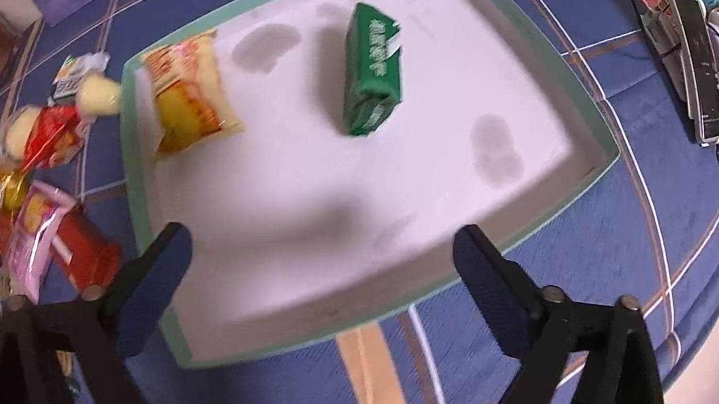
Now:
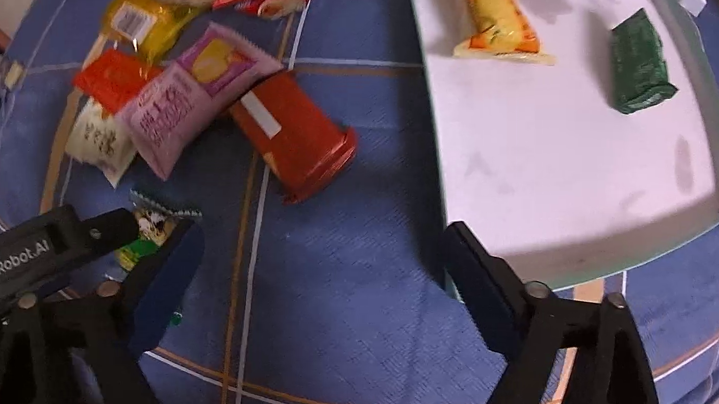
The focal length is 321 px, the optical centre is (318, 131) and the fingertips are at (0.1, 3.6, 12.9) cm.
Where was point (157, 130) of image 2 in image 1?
[20, 272]
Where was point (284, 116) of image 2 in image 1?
[72, 246]
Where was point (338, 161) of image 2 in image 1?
[109, 269]
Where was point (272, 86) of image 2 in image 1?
[65, 225]
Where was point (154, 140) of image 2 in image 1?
[21, 279]
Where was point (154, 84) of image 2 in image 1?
[11, 239]
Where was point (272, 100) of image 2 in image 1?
[66, 236]
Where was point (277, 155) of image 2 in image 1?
[74, 275]
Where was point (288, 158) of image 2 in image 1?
[78, 276]
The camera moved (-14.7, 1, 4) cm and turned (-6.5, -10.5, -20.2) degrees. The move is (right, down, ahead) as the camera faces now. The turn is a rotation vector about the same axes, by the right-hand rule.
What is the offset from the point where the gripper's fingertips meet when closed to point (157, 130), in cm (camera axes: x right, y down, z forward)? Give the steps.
Match in image 1: (20, 272)
Lens distortion: too large to triangulate
Depth ≈ 17.7 cm
Right of the camera ≈ -9.8 cm
Down from the camera ≈ -0.1 cm
Offset = (right, down, depth) − fingertips = (-9.8, -0.1, 17.7) − (0.1, 3.6, 12.9) = (-9.9, -3.7, 4.8) cm
Between the fingers? no
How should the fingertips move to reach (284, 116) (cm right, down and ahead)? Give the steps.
Match in image 1: (72, 246)
Lens distortion: too large to triangulate
Depth ≈ 17.4 cm
Right of the camera = (x − centre x) × depth / focal length = (284 − 318) × 17.4 / 321 = -1.8 cm
Down from the camera = (y − centre y) × depth / focal length = (116 − 131) × 17.4 / 321 = -0.8 cm
Offset = (right, down, depth) − fingertips = (-1.8, -0.8, 17.4) − (0.1, 3.6, 12.9) = (-1.9, -4.4, 4.5) cm
Between the fingers? no
